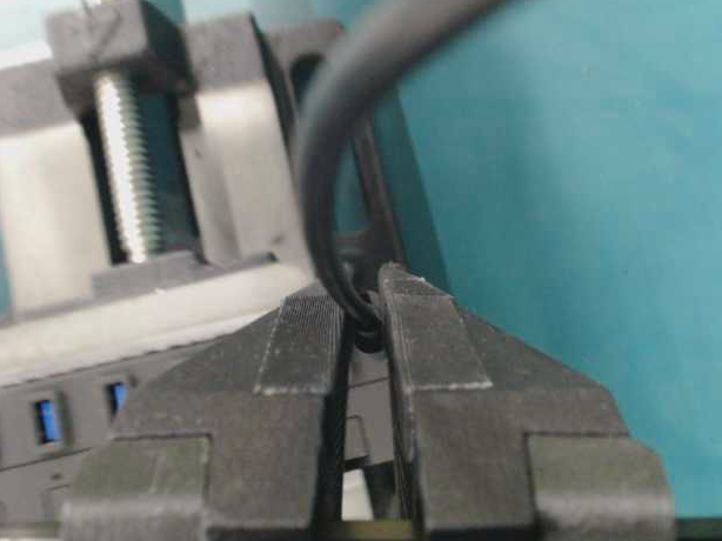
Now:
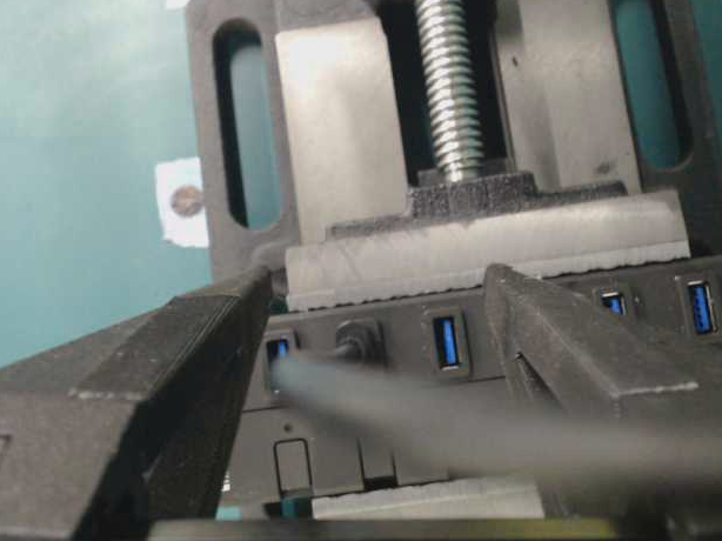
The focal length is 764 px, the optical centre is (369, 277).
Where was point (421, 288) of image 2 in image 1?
[97, 360]
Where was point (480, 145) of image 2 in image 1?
[159, 230]
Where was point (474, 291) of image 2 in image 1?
[143, 357]
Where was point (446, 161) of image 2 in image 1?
[131, 246]
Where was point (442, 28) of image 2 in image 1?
[123, 133]
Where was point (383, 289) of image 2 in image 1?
[64, 363]
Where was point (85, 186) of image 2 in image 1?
out of view
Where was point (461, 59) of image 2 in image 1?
[140, 158]
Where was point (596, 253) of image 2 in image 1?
[246, 316]
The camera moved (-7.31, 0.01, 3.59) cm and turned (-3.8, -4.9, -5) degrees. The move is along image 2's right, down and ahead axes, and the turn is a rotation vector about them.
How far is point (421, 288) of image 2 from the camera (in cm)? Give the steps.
Match in image 1: (97, 360)
Lens distortion: small
With the camera's turn undone = (97, 360) rotated by (3.8, 4.9, 5) degrees = (166, 287)
Shift in x = 166 - 421 = -255 px
Pixels from centre = 166 - 369 = -203 px
Depth = (focal length * move right - pixels from centre * move ahead) / shift = (764 * (-7.31) - (-203) * 3.59) / (-255) = (-5584.84 - (-728.77)) / (-255) = -4856.07 / (-255) = 19.0 cm
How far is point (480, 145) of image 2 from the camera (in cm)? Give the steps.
Match in image 1: (159, 230)
Lens distortion: small
With the camera's turn undone = (159, 230) rotated by (3.8, 4.9, 5) degrees = (234, 165)
Shift in x = 234 - 480 = -246 px
Pixels from centre = 234 - 369 = -135 px
Depth = (focal length * move right - pixels from centre * move ahead) / shift = (764 * (-7.31) - (-135) * 3.59) / (-246) = (-5584.84 - (-484.65)) / (-246) = -5100.19 / (-246) = 20.7 cm
